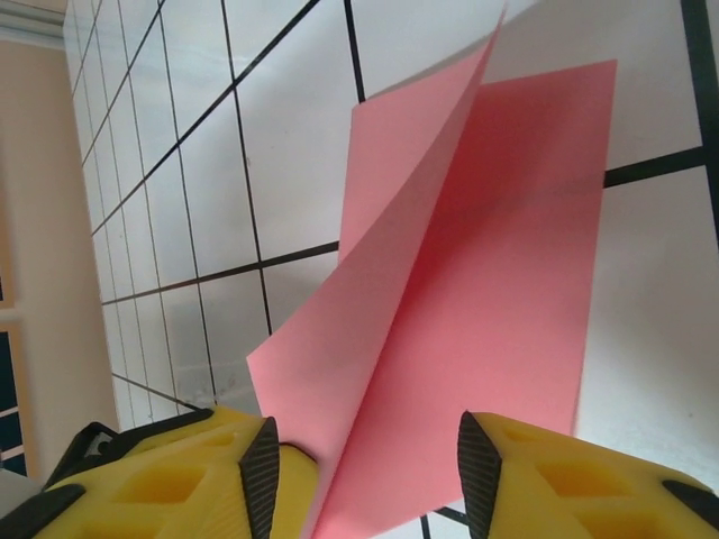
The range from the camera to the paper @ (451, 311) is 14.1 cm.
Compared with the fingertips, the paper @ (451, 311) sits off to the side by 2.7 cm to the right.
